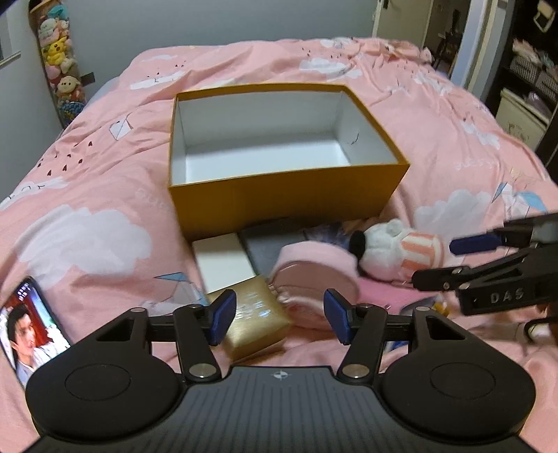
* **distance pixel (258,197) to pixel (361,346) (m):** 0.222
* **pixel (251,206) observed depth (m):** 0.282
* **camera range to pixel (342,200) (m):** 0.309
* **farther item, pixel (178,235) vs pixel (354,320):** pixel (178,235)
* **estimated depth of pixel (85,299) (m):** 0.180
